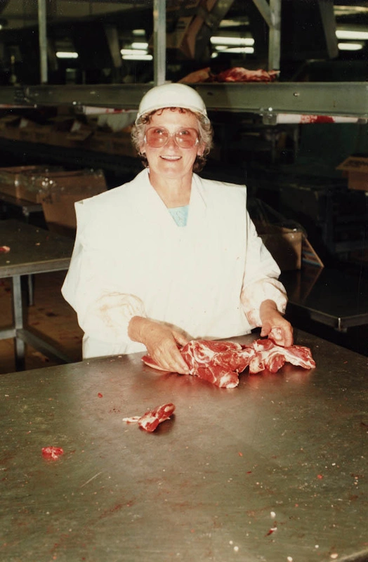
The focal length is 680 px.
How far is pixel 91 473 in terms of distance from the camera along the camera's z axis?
139 centimetres

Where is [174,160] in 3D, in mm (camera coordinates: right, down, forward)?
(-32, -409, 2318)

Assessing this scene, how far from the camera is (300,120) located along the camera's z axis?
282 cm

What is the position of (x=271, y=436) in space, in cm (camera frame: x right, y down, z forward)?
(20, 36, 156)

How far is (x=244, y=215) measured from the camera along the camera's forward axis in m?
2.48

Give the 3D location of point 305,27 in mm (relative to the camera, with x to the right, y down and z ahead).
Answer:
(1075, -2247, 6051)

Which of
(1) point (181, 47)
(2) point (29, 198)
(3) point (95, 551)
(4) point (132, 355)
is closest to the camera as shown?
(3) point (95, 551)

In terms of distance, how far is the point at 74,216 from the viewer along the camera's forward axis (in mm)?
5020

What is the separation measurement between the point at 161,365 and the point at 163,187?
2.39ft

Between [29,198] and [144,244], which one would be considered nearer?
[144,244]

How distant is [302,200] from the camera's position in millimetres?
5102

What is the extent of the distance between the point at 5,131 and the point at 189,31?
434cm

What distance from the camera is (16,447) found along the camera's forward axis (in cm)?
151

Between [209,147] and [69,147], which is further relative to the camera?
[69,147]

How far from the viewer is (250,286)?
2430mm

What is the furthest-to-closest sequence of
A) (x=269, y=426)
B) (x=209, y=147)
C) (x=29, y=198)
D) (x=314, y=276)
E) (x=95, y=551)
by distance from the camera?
(x=29, y=198)
(x=314, y=276)
(x=209, y=147)
(x=269, y=426)
(x=95, y=551)

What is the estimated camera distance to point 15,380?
1886mm

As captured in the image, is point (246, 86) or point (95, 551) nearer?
point (95, 551)

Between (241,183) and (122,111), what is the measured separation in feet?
5.86

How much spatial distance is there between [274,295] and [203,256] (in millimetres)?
285

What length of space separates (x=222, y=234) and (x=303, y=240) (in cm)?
148

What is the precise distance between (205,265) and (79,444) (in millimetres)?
1022

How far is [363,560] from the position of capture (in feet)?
3.80
